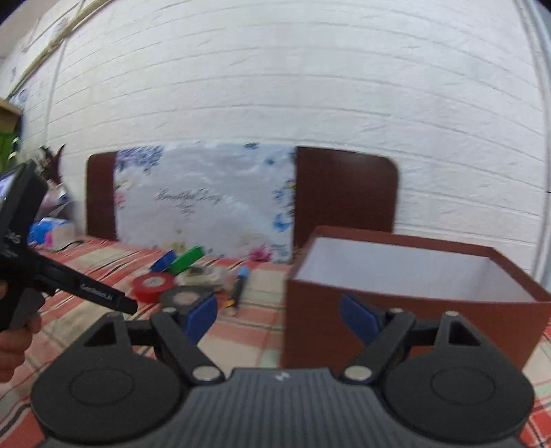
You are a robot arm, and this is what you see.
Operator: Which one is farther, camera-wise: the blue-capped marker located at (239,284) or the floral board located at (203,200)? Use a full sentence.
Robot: Of the blue-capped marker located at (239,284) and the floral board located at (203,200), the one with the larger depth is the floral board.
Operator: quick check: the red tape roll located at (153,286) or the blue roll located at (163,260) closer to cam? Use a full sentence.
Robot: In the comparison between the red tape roll located at (153,286) and the blue roll located at (163,260), the closer to the camera is the red tape roll.
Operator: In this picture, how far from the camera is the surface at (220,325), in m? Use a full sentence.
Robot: The distance between the lens and the surface at (220,325) is 0.286 metres.
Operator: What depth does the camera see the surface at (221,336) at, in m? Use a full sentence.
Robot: The estimated depth of the surface at (221,336) from the camera is 0.265 metres.
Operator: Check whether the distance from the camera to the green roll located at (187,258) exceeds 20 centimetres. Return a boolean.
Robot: True
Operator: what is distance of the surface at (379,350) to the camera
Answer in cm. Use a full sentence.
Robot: The surface at (379,350) appears at a camera distance of 6.6 centimetres.
